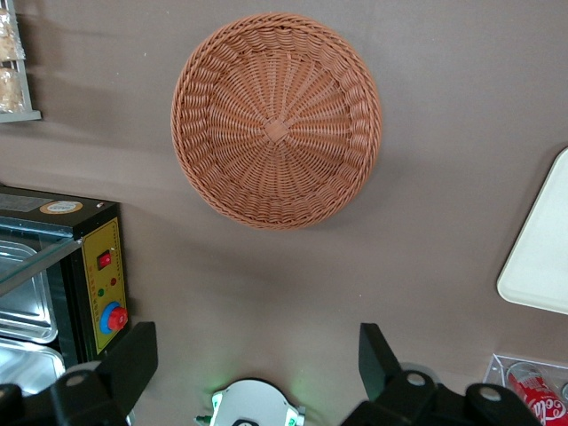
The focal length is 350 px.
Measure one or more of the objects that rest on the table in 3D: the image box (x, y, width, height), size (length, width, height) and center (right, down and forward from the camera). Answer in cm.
round wicker basket: [171, 13, 210, 216]; [28.3, 28.1, 5.5]; [-1.4, -12.2, 50.2] cm

